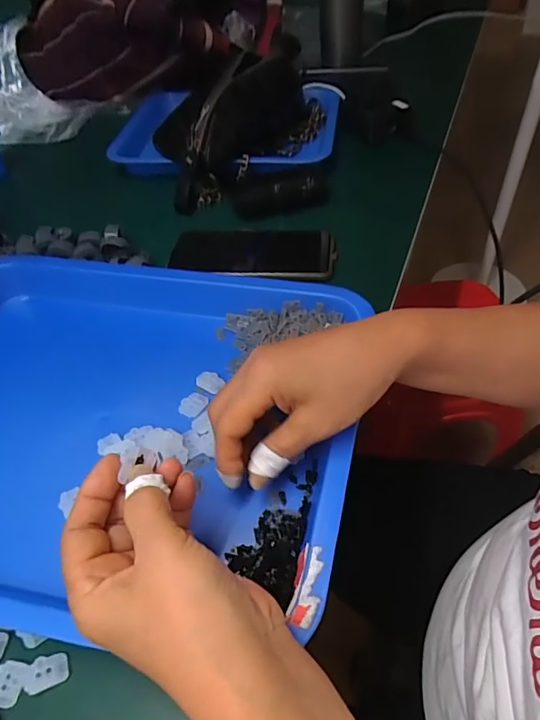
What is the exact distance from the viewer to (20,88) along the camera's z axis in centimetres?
85.5

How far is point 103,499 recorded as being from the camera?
257 mm

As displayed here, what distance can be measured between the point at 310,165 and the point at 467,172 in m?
1.265

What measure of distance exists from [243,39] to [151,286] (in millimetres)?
575

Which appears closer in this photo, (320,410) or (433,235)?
(320,410)

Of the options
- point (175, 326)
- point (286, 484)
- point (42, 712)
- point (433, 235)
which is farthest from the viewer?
point (433, 235)

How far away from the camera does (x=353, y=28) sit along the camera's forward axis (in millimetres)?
891

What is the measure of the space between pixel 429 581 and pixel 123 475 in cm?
47.1

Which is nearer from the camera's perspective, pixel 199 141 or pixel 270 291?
pixel 270 291

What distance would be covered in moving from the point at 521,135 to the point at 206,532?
1.254 metres

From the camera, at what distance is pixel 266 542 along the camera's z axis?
0.988 feet

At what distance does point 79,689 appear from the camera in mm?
264

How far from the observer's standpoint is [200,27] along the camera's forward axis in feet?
2.266

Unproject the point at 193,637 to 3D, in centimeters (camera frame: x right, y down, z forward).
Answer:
(-3.0, 11.4, 19.4)

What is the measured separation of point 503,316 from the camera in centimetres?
33.8

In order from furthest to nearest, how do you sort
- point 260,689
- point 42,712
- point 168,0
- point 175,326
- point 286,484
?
point 168,0, point 175,326, point 286,484, point 42,712, point 260,689

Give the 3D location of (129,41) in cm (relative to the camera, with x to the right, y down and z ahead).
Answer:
(-18.4, -43.0, 72.1)

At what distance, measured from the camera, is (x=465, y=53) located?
1.021 metres

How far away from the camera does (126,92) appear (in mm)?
803

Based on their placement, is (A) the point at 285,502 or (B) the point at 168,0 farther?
(B) the point at 168,0

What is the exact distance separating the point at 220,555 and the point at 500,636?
0.193 m

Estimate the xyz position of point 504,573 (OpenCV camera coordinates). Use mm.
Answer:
(169, 155, 321)

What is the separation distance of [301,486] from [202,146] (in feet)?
1.393
